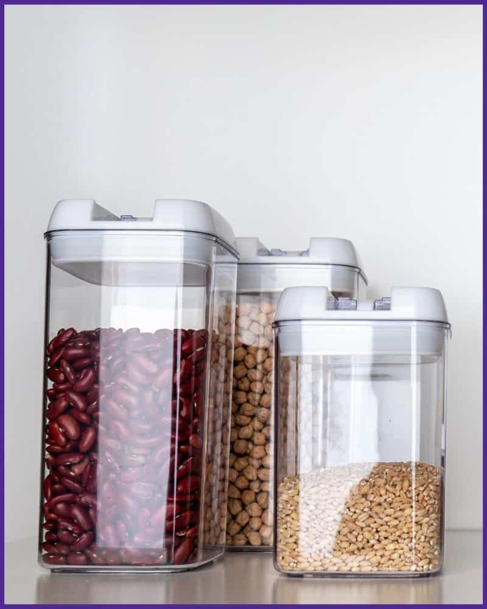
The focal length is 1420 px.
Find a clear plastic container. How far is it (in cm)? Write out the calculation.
Position in the image: (136, 388)
Opposite edges: (127, 568), (161, 200)
Size in pixels = √((161 − 127)² + (568 − 200)²) = 370 px
Physical size ≈ 19.5 cm
Distance from the camera = focal length × physical size / size in pixels = 1420 × 19.5 / 370 = 74.8 cm
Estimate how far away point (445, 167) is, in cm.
99.4
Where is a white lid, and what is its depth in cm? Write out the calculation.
Position in the image: (158, 220)
Opposite edges: (52, 215), (227, 222)
Size in pixels = √((227 − 52)² + (222 − 215)²) = 175 px
Physical size ≈ 9.3 cm
Distance from the camera = focal length × physical size / size in pixels = 1420 × 9.3 / 175 = 75.5 cm
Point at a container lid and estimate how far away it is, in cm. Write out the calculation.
Position in the image: (140, 243)
Opposite edges: (49, 241), (233, 245)
Size in pixels = √((233 − 49)² + (245 − 241)²) = 184 px
Physical size ≈ 9.8 cm
Distance from the camera = focal length × physical size / size in pixels = 1420 × 9.8 / 184 = 75.6 cm
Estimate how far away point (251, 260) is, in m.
0.84
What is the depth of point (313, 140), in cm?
100.4
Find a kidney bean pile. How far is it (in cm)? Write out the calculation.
Position in the image: (123, 446)
Opposite edges: (114, 565), (133, 329)
Size in pixels = √((133 − 114)² + (565 − 329)²) = 237 px
Physical size ≈ 12.4 cm
Distance from the camera = focal length × physical size / size in pixels = 1420 × 12.4 / 237 = 74.3 cm
